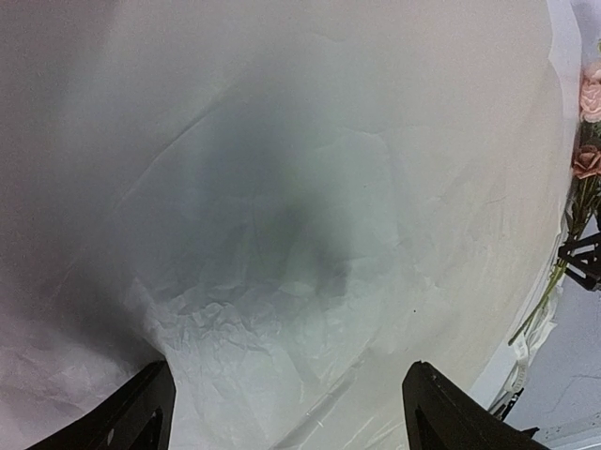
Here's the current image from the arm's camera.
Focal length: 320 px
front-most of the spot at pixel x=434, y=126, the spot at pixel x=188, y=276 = spot at pixel x=188, y=276
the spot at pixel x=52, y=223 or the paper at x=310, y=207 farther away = paper at x=310, y=207
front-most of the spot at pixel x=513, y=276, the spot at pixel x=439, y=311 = spot at pixel x=439, y=311
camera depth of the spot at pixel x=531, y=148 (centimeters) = 19.9
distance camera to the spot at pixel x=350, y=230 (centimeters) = 11.6
